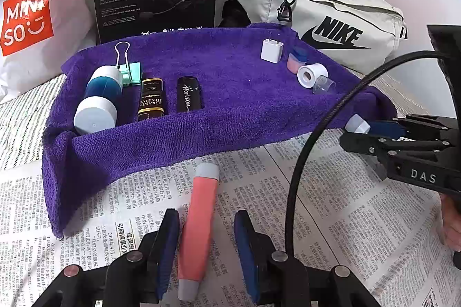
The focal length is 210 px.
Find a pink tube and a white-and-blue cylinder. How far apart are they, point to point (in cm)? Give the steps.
Pink tube: at (199, 220), depth ≈ 11.6 cm
White-and-blue cylinder: at (98, 99), depth ≈ 14.2 cm
Gap across the image ≈ 11.3 cm
Depth gap = 14.2 - 11.6 = 2.6 cm
Distance = √(gap across the image² + depth gap²) = √(11.3² + 2.6²) = 11.6 cm
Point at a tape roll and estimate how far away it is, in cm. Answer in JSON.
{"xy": [309, 75], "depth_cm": 22.4}
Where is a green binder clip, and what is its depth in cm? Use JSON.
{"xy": [131, 71], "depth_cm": 21.1}
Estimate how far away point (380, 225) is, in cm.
11.9
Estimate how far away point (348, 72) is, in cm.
21.1
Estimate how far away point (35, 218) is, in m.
0.11
